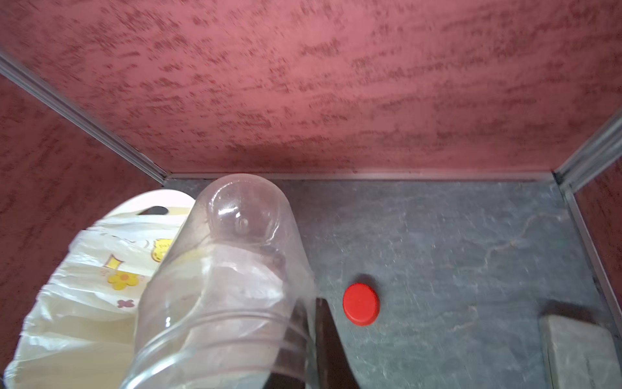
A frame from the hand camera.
nearer of the spot at pixel (509, 323) and the spot at pixel (80, 367): spot at pixel (80, 367)
distance camera to the spot at pixel (102, 84) (mm): 520
the spot at pixel (482, 99) distance to camera (mm): 368
